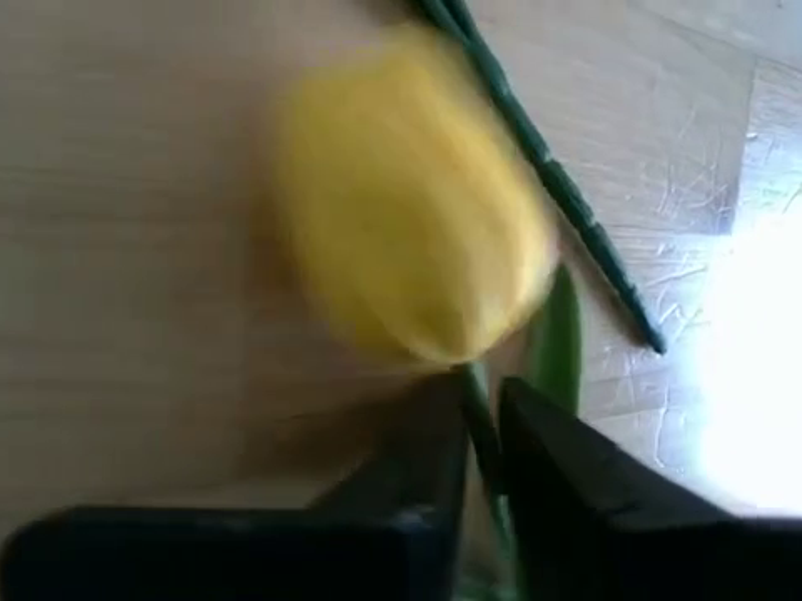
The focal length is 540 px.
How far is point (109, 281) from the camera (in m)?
0.066
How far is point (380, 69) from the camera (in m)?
0.076
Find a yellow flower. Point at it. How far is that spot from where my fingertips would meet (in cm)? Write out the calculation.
Where the fingertips would meet: pixel (464, 401), depth ≈ 11.0 cm
Yellow flower: pixel (406, 216), depth ≈ 7.8 cm
Forward = object depth − fingertip depth = 7.8 − 11.0 = -3.2 cm
Right of the fingertips ≈ -1.1 cm
Down from the fingertips ≈ -3.2 cm
Total distance = √(forward² + right² + down²) = √((-3.2)² + (-1.1)² + (-3.2)²) = 4.7 cm
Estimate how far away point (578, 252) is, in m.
0.102
